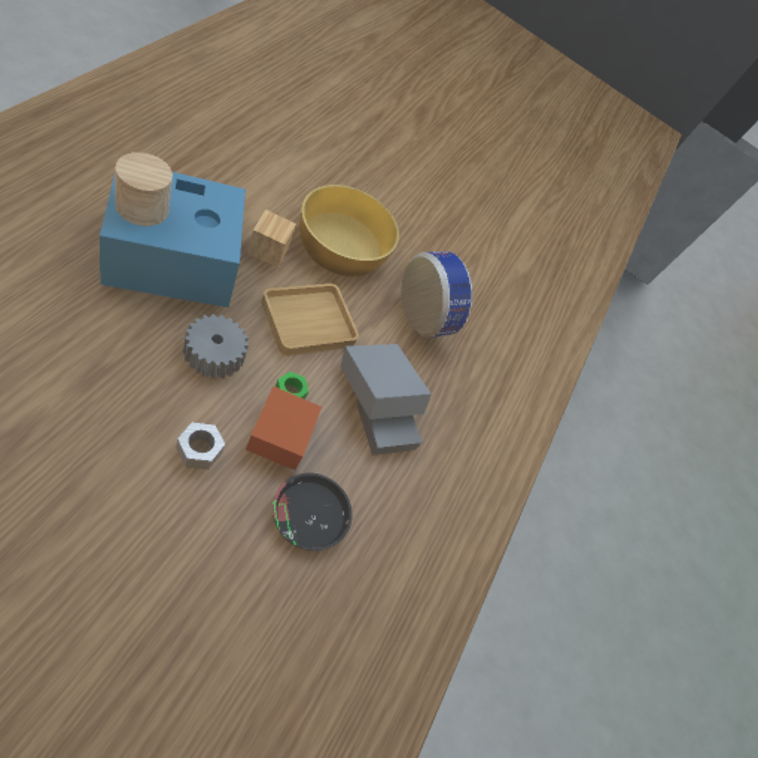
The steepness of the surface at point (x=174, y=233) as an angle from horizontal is 0°.
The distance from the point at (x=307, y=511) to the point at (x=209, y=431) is 103 mm.
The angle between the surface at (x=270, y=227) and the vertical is 89°.
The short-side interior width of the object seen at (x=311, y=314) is 65 mm.
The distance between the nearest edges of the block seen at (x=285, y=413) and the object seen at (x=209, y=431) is 20 mm.
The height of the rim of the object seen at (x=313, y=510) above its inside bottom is 8 mm.
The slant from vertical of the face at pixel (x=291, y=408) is 90°.
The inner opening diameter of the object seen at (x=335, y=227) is 103 mm.
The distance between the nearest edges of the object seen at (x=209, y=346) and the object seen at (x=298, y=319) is 33 mm.
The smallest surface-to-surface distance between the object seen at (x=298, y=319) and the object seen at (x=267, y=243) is 35 mm.
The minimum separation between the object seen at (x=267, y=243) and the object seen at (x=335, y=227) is 8 mm.
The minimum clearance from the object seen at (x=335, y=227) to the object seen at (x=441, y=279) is 23 mm.
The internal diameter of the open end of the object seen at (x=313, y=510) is 62 mm.
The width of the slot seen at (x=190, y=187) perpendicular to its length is 14 mm.
